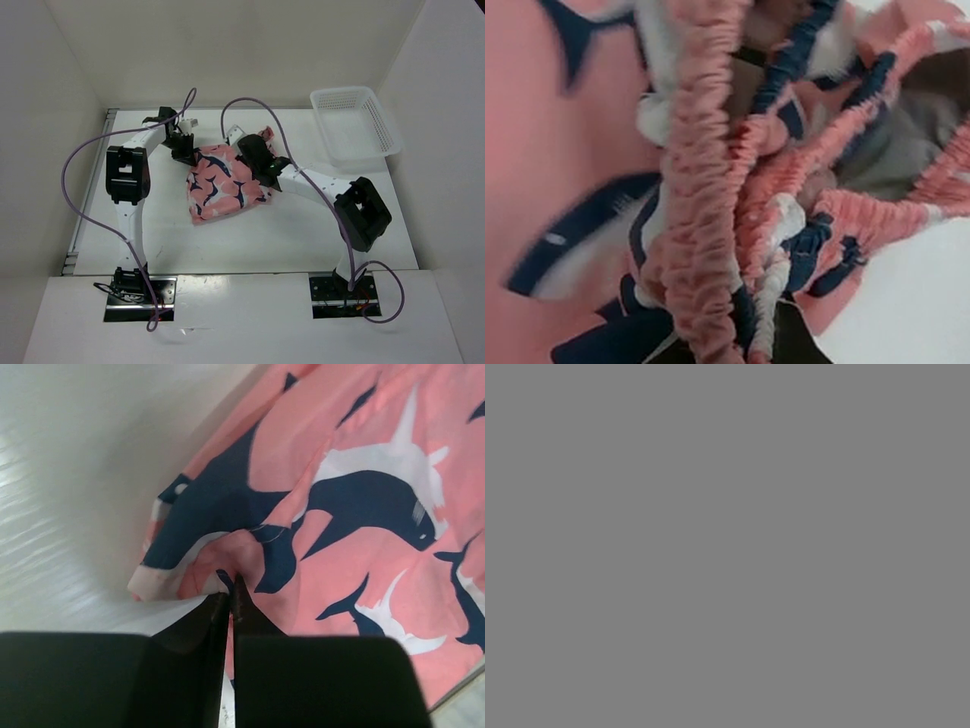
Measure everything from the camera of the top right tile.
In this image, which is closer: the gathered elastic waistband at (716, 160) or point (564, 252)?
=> the gathered elastic waistband at (716, 160)
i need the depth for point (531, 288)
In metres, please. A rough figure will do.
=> 0.24 metres
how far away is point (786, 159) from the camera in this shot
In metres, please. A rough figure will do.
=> 0.13 metres
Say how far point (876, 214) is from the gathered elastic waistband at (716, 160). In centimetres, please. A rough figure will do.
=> 6 centimetres
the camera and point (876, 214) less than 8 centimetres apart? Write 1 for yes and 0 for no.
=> 0
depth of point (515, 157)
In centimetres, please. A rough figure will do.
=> 24 centimetres
